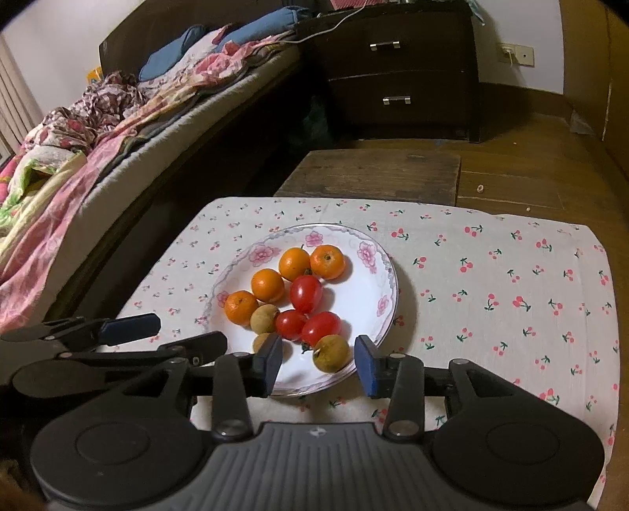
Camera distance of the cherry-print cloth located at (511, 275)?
about 23.6 cm
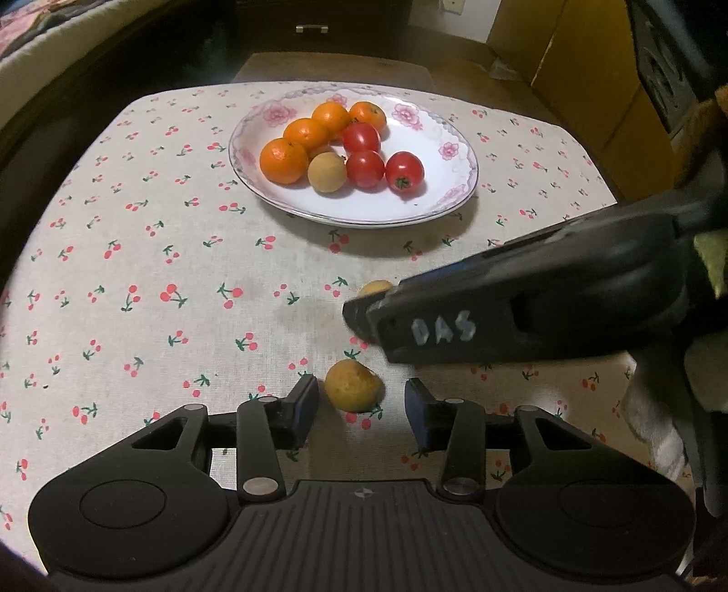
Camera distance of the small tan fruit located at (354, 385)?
about 15.2 cm
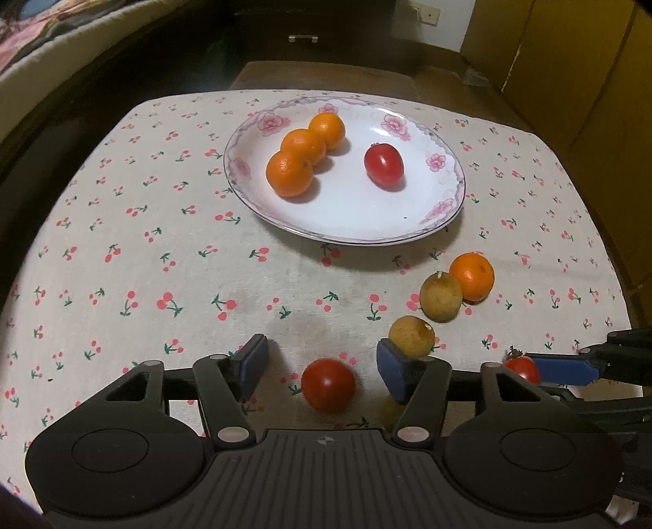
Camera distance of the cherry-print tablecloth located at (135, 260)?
about 18.8 cm
